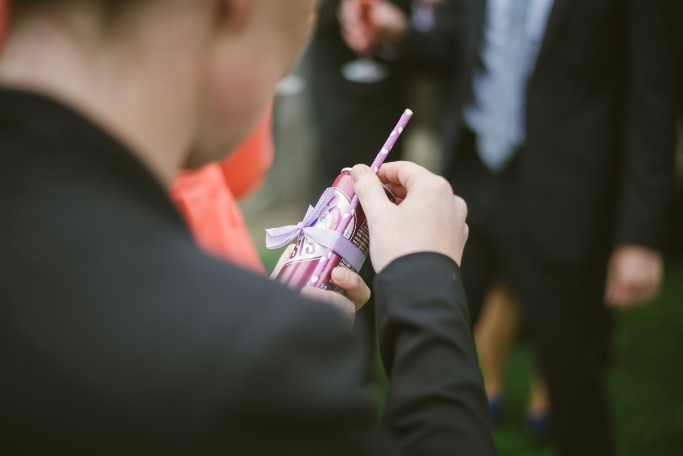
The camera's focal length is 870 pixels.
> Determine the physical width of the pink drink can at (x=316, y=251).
~5.2 cm.
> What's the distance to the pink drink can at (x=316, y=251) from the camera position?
~72.2 cm.
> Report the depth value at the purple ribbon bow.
~72.3 cm.
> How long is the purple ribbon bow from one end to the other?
~8.4 cm.
